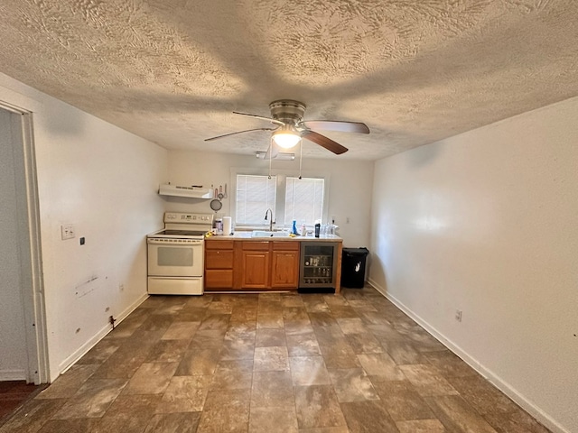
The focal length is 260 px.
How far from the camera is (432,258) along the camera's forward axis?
3.13 metres

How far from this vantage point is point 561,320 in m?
1.77

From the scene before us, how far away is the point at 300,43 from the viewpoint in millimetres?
1220

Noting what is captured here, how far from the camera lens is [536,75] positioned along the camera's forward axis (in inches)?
56.6

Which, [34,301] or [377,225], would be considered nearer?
[34,301]

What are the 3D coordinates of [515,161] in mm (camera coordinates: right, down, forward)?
(1854, -448, 2129)

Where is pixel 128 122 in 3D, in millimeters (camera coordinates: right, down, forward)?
(-1684, -991, 2729)

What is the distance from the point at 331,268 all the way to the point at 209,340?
225cm

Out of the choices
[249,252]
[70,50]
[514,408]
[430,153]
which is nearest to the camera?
[70,50]

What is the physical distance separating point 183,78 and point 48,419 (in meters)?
2.45

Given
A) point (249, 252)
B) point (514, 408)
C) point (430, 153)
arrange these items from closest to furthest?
point (514, 408), point (430, 153), point (249, 252)

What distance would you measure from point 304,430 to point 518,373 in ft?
5.69

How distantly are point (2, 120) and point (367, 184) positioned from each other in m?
4.71

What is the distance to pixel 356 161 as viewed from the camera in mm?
4844

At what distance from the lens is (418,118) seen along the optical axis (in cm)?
228

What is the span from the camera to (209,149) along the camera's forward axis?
167 inches

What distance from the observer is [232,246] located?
4.09 m

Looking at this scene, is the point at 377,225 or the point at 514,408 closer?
the point at 514,408

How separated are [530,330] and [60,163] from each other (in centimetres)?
395

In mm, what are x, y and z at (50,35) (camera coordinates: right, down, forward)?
(-1117, -847, 1215)

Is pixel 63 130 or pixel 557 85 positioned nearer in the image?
pixel 557 85

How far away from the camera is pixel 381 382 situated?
220cm

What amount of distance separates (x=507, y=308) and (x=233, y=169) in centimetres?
407
